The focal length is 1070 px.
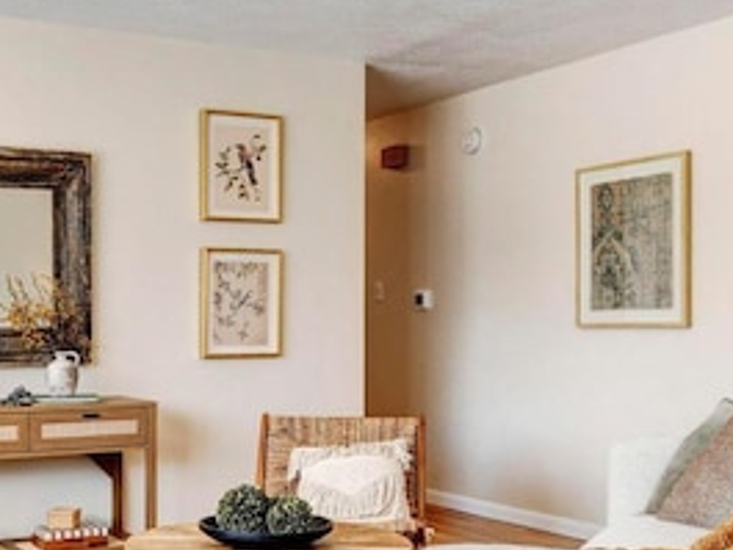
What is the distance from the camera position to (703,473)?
3.49 m

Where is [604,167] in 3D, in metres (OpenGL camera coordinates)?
(1.12, 0.50, -5.53)

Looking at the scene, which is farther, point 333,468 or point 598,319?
point 598,319

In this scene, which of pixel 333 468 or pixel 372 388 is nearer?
pixel 333 468

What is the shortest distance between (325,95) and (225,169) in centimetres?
68

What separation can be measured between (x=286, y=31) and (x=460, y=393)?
2.48 m

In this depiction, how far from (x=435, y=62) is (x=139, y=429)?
7.98 ft

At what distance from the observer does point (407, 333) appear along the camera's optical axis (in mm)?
6765

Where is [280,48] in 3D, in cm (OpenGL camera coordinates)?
(-41, 104, -513)

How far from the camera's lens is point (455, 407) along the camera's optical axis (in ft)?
21.0

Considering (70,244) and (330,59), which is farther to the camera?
(330,59)

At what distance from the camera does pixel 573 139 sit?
572 centimetres

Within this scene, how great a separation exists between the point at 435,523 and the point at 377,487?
221 centimetres

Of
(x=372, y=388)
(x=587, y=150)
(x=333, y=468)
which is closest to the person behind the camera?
(x=333, y=468)

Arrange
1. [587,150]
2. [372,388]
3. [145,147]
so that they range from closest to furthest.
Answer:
1. [145,147]
2. [587,150]
3. [372,388]

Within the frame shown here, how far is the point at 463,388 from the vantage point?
6339mm

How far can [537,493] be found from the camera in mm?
5855

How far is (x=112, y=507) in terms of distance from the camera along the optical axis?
14.9 feet

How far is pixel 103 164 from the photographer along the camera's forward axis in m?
4.65

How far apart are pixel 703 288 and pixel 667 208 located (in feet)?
1.35

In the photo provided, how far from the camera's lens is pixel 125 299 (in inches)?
184

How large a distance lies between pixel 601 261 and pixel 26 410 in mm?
2927

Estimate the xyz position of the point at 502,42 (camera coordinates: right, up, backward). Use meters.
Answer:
(0.60, 1.05, -5.27)
